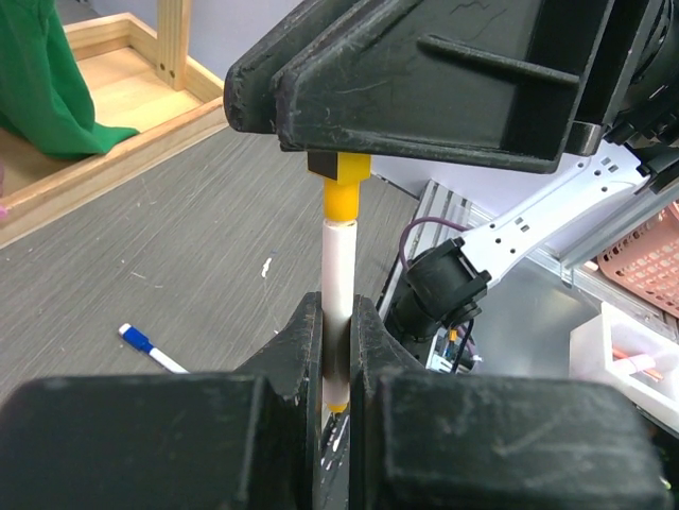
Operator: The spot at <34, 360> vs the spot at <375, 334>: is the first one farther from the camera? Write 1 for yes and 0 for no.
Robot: 1
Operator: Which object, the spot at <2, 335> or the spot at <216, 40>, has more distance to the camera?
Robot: The spot at <216, 40>.
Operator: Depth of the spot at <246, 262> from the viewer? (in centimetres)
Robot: 53.1 cm.
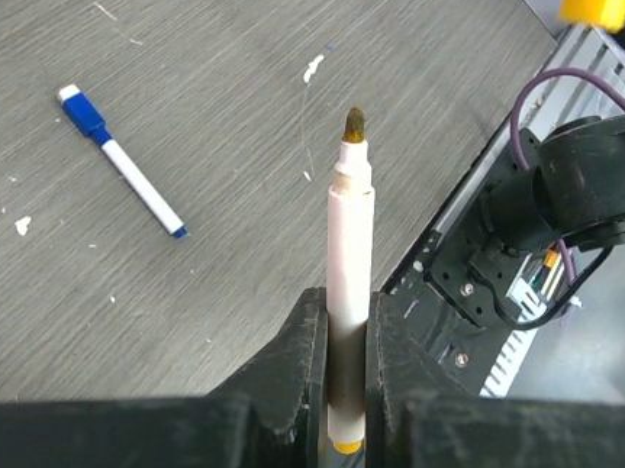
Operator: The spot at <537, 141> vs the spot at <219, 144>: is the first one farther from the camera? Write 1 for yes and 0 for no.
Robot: 1
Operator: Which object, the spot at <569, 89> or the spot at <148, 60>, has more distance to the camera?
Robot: The spot at <569, 89>.
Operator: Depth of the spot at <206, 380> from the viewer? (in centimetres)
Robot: 34.6 cm.
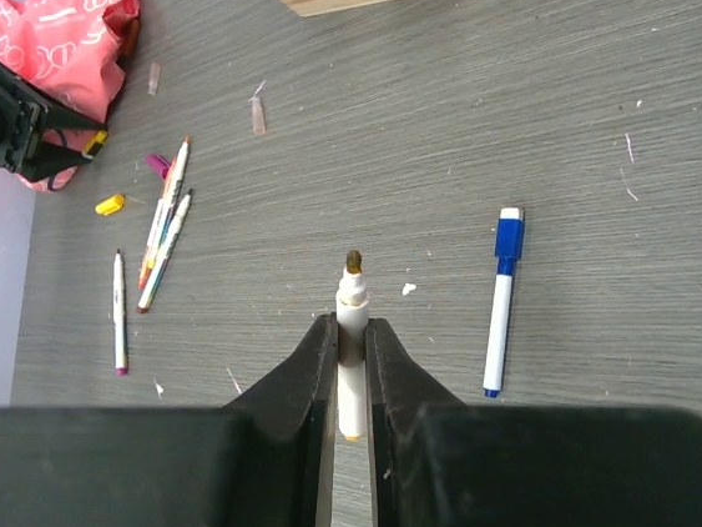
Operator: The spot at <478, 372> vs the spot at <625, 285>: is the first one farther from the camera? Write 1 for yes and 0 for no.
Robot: 1
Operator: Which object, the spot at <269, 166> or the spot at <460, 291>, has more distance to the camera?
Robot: The spot at <269, 166>.
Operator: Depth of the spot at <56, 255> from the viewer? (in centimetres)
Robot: 62.1 cm.
